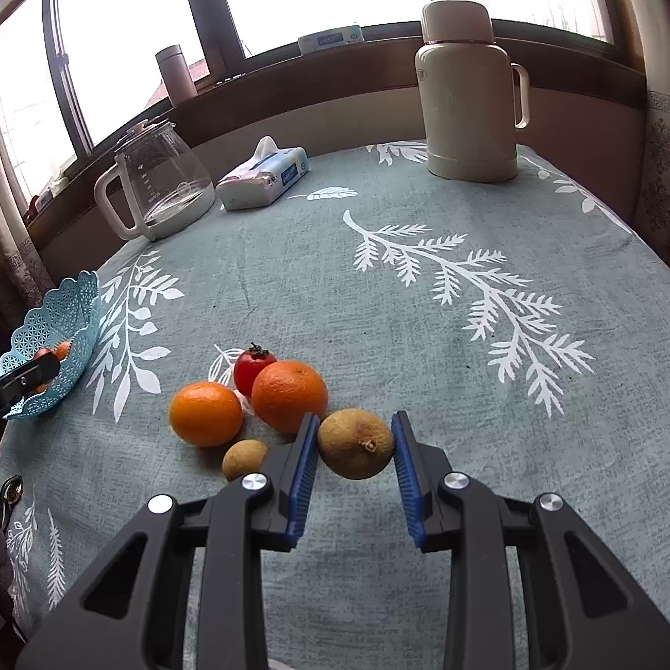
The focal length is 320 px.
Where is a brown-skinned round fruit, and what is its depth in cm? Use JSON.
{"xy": [356, 444], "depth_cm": 10.4}
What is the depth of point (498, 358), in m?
0.168
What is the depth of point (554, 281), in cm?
19.8
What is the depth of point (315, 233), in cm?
30.5
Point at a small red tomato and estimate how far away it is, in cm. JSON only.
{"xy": [250, 369], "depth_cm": 17.3}
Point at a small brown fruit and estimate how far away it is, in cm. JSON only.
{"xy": [244, 460], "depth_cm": 13.6}
